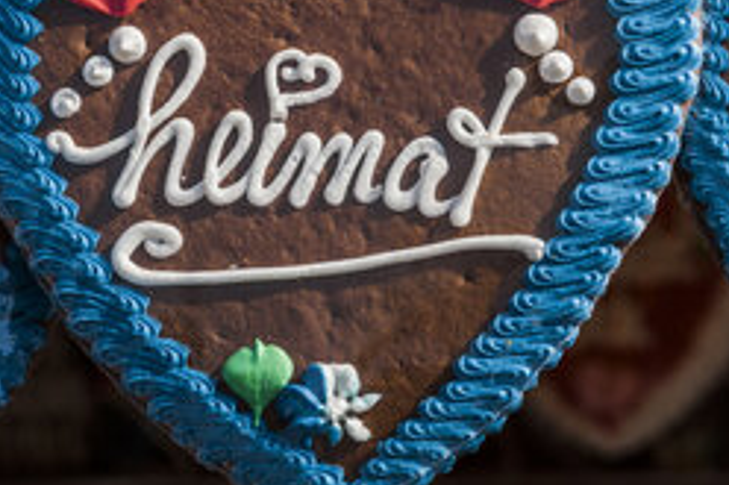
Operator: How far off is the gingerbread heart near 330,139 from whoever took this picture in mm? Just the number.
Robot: 810
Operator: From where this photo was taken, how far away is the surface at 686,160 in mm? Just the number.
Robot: 826
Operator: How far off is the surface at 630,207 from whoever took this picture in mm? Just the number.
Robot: 804
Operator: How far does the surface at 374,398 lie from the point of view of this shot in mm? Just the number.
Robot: 805
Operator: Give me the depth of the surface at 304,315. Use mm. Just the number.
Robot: 807
